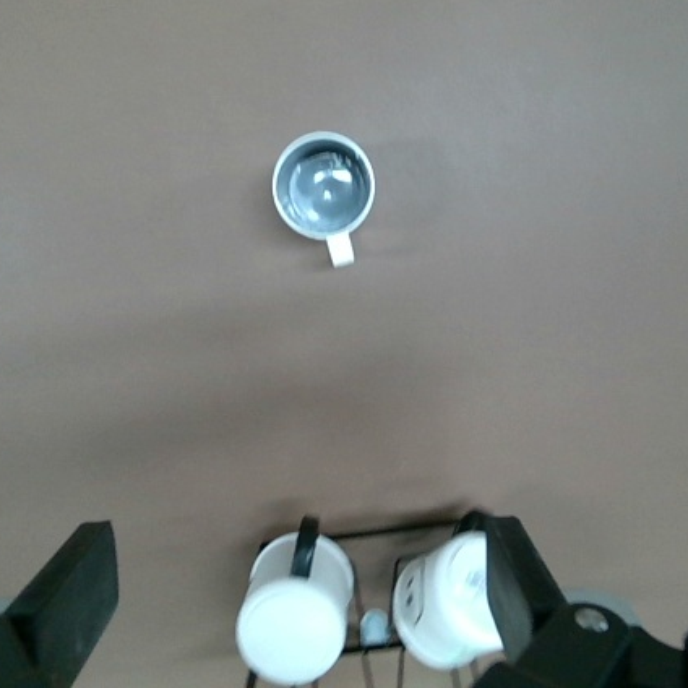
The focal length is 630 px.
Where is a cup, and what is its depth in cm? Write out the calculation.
Pixel: (291, 632)
Endpoints: (248, 587), (346, 615)
Size in the image = √((346 − 248)² + (615 − 587)²) = 102 px
True size ≈ 8.2 cm
Depth = focal length × true size ÷ size in the image = 630 × 8.2 ÷ 102 = 50.6 cm
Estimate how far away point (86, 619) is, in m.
0.133
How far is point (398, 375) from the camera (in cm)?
62.1
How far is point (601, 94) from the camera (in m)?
0.579
